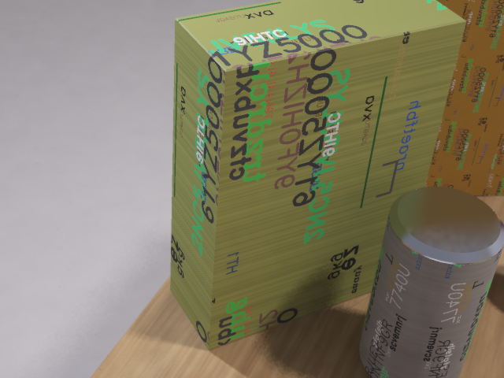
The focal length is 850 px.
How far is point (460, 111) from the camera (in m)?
0.643
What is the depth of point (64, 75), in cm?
218.2
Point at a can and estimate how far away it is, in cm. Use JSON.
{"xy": [430, 283], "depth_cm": 46.7}
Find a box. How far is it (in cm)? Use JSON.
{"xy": [298, 150], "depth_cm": 47.9}
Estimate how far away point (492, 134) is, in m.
0.660
